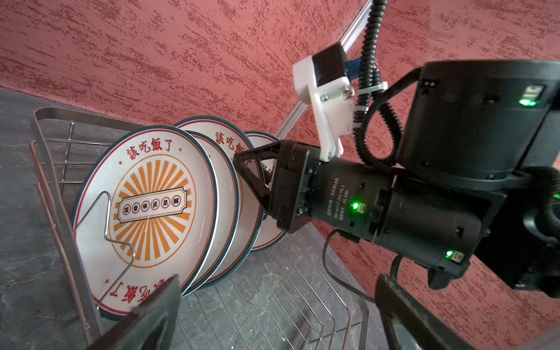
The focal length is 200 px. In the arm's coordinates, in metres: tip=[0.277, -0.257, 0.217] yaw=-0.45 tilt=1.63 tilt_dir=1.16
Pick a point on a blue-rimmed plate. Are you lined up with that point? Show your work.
Blue-rimmed plate: pixel (154, 170)
Where the gripper would land, going straight down: below the image
Error right in the image ≈ -0.110 m
Error up in the image ≈ 0.141 m
Image right, in the arm's axes = (cos(yaw), sin(yaw)) = (cos(-0.45), sin(-0.45)) = (0.900, -0.435)
Image up, in the arm's axes = (-sin(yaw), cos(yaw)) = (0.435, 0.900)
Move = error right * image right + error up * image up = -0.110 * (0.900, -0.435) + 0.141 * (0.435, 0.900) = (-0.038, 0.175) m
Goal = tip + move = (0.277, -0.257) + (-0.038, 0.175) = (0.239, -0.082) m
Distance to move = sqrt((-0.038)^2 + 0.175^2) = 0.179 m
Lined up (within 0.02 m)? 0.179 >= 0.02, so no
